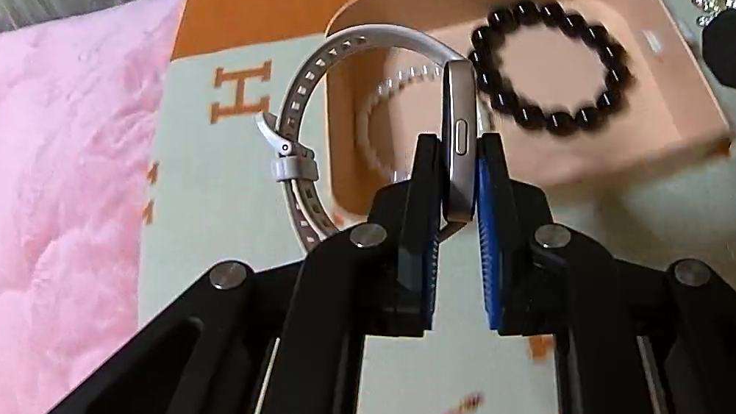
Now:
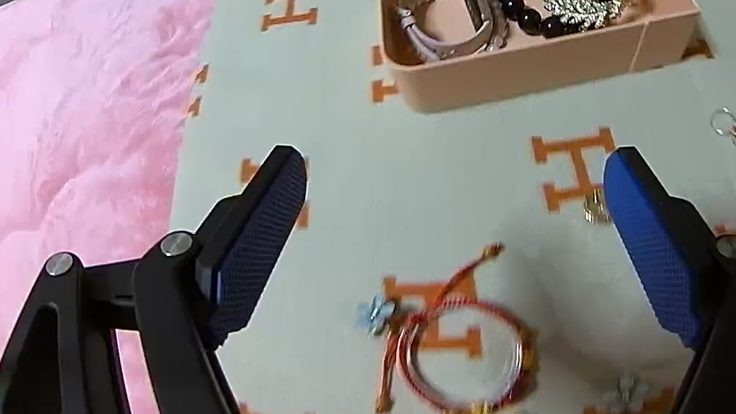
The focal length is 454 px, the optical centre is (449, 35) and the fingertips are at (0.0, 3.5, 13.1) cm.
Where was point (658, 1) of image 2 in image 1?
[674, 99]
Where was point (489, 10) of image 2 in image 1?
[467, 109]
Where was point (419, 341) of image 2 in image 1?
out of view
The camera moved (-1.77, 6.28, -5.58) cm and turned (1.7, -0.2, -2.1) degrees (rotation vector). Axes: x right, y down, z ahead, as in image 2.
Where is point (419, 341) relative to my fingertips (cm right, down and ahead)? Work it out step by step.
Match in image 1: out of view, so can't triangulate
Estimated depth: about 18.0 cm
Right of the camera: about -1.4 cm
Down from the camera: about 14.6 cm
Offset = (right, down, depth) - fingertips = (-1.4, 14.6, 18.0) - (0.0, 3.5, 13.1) = (-1.4, 11.1, 4.9) cm
Between the fingers? no
